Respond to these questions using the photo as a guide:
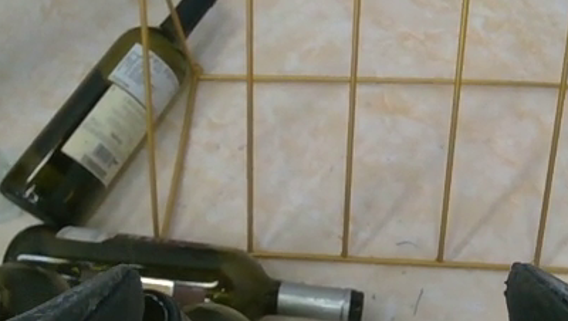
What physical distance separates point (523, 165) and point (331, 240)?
20.1cm

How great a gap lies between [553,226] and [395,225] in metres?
0.147

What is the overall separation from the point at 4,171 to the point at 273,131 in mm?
248

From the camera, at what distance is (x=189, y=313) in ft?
1.106

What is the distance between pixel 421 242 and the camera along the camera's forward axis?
553 millimetres

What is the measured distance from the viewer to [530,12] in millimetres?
667

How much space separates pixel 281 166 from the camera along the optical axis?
604 mm

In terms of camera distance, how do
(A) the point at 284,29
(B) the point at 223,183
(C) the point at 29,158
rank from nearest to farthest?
(C) the point at 29,158
(B) the point at 223,183
(A) the point at 284,29

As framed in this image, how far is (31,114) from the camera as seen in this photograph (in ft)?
2.173

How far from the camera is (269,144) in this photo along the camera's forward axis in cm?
61.8

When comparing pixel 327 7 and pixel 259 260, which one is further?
pixel 327 7

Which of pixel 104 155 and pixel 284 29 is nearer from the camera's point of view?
pixel 104 155

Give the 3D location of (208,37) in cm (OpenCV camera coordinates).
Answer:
(-8.1, -13.3, 69.0)

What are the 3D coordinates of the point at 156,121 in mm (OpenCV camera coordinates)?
(-127, -39, 642)

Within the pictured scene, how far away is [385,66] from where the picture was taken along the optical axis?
0.650m

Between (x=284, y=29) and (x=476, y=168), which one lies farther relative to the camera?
(x=284, y=29)

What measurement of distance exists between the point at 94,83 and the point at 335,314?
0.303 metres

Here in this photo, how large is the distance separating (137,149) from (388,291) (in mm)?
286

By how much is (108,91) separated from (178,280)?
0.640ft

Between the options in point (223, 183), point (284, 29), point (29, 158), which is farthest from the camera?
point (284, 29)

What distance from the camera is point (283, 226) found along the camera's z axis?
574mm

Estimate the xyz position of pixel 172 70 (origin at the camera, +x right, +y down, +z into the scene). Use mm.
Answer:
(-106, -87, 613)

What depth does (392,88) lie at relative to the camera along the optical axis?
635 millimetres
